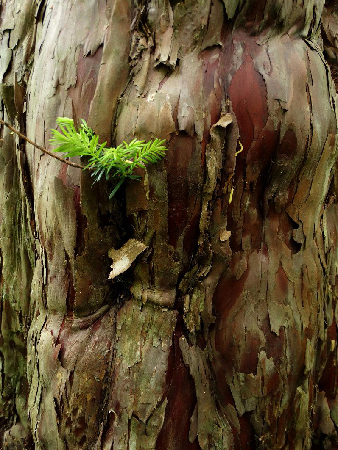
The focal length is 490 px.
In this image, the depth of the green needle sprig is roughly 43.6 cm.
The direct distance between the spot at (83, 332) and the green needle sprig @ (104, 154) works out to 18.6 cm.
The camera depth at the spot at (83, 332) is 49.9 cm.
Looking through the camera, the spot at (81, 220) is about 48.8 cm away.
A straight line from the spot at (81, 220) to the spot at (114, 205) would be 3.6 cm long.
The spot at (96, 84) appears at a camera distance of 48.0 cm.
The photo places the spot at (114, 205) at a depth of 49.4 cm.
